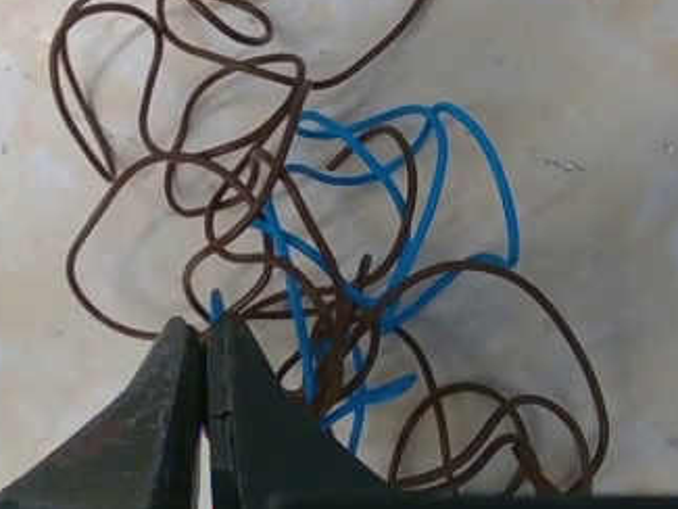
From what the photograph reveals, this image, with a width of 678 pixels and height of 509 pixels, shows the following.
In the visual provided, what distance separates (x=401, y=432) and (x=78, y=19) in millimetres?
124

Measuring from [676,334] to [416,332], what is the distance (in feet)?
0.171

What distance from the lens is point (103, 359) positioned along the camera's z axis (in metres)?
0.216

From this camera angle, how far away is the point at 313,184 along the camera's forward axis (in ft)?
0.670

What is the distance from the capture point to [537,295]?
0.195 metres

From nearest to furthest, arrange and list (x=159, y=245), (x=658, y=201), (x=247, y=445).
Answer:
(x=247, y=445), (x=658, y=201), (x=159, y=245)

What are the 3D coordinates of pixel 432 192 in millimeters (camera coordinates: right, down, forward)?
(20, -13, 198)

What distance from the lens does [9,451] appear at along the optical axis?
8.77 inches

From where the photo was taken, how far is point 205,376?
0.116m

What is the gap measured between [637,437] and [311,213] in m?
0.082

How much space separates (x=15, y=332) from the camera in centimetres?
22.1

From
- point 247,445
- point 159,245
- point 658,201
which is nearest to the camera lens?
point 247,445

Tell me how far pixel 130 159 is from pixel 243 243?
35 millimetres

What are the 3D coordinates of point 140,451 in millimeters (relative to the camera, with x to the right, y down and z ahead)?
(-20, 19, 88)

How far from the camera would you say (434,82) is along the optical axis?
7.79 inches

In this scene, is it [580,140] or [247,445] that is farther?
[580,140]

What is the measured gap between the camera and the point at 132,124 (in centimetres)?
21.2

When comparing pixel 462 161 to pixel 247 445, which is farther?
pixel 462 161

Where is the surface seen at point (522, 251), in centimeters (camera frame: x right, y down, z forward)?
(3.8, -0.1, 19.6)

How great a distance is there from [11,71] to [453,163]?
11.2cm

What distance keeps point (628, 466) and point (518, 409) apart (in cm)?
2.4

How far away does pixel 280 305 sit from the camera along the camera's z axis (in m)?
0.206

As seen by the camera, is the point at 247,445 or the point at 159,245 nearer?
the point at 247,445
